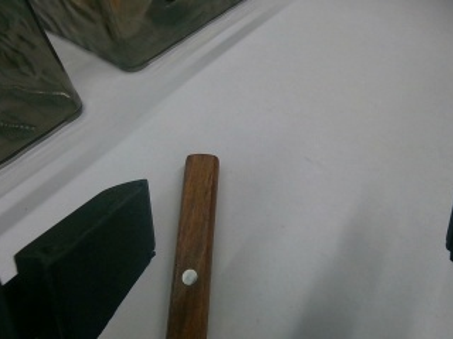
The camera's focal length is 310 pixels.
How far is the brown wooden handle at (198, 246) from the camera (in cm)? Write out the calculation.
True size ≈ 1.3 cm
Edges: (177, 245), (211, 248)
Size in pixels = √((211 - 177)² + (248 - 245)²) = 34 px
Depth = focal length × true size / size in pixels = 310 × 1.3 / 34 = 11.9 cm
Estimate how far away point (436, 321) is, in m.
0.121
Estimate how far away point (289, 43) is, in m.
0.231
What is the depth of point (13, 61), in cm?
13.1
